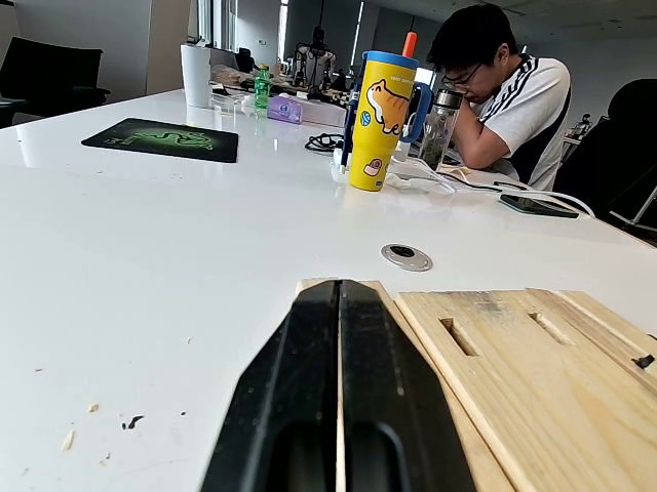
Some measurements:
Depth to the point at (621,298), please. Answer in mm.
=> approx. 368 mm
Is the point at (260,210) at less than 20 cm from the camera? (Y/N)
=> N
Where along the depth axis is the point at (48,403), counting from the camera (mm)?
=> approx. 151 mm
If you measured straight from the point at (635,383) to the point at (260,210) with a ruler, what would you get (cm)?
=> approx. 38.3 cm
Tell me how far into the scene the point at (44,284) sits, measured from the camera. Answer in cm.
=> approx. 21.9 cm
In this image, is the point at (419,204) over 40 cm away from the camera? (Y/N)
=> Y
